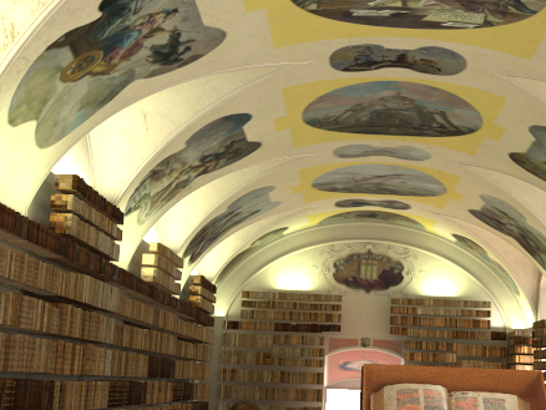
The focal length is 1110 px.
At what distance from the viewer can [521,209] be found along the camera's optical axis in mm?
28305

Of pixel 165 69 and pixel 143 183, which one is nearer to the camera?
pixel 165 69

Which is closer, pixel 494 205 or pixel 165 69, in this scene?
pixel 165 69

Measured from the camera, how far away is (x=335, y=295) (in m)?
37.5

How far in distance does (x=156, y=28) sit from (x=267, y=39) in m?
2.64

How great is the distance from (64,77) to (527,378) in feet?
30.1

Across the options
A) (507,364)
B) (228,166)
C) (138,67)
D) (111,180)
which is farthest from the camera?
(507,364)

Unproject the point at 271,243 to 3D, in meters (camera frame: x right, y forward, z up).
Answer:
(-0.04, 38.70, -1.33)

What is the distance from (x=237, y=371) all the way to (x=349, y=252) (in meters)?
5.59

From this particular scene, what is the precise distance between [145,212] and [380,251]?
16.3m

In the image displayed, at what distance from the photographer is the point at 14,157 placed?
15.4m

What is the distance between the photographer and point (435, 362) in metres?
37.7

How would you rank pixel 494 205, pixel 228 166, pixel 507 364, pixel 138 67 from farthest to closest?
pixel 507 364, pixel 494 205, pixel 228 166, pixel 138 67

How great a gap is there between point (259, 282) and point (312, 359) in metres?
3.34

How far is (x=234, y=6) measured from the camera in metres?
15.8

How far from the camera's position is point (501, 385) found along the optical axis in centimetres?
751

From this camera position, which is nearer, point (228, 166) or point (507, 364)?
point (228, 166)

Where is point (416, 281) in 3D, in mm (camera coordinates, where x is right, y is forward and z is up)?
(5000, 38241, -2635)

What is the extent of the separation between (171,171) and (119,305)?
10.4 ft

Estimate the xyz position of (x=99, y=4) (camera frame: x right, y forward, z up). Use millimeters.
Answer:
(-2137, 13764, 2482)

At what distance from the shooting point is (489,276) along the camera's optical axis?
125ft

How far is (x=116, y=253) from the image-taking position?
20.6 meters

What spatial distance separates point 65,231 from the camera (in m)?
17.1
